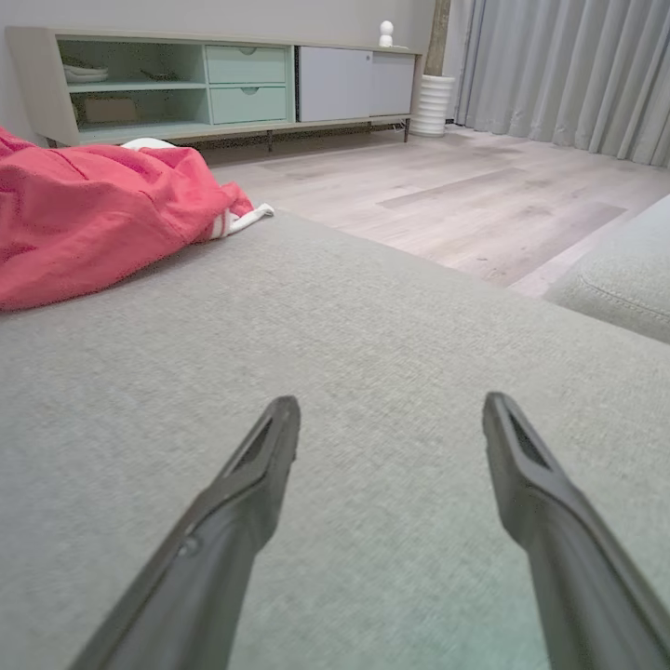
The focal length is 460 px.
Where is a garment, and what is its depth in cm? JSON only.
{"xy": [0, 224], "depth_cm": 26.3}
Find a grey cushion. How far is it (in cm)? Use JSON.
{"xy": [13, 438], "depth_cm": 19.3}
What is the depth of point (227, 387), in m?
0.22
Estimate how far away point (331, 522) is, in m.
0.17
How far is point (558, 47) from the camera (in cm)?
307.5
